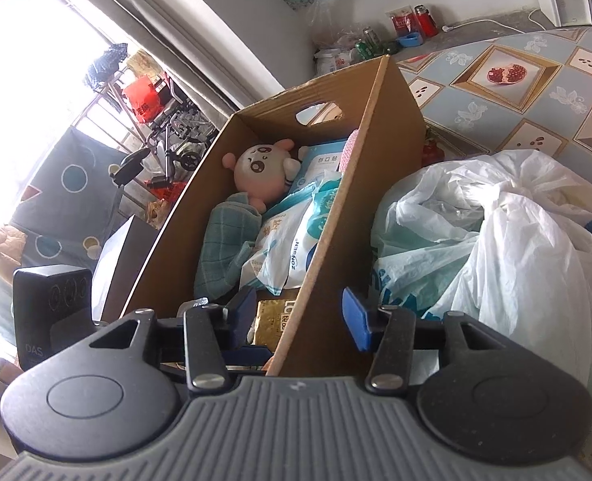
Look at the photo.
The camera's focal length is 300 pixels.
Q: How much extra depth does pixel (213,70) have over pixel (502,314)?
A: 4 ft
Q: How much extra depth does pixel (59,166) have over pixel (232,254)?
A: 4 ft
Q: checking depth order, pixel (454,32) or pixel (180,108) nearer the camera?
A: Pixel (454,32)
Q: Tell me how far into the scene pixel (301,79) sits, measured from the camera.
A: 5 ft
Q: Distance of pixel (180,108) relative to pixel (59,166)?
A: 4 ft
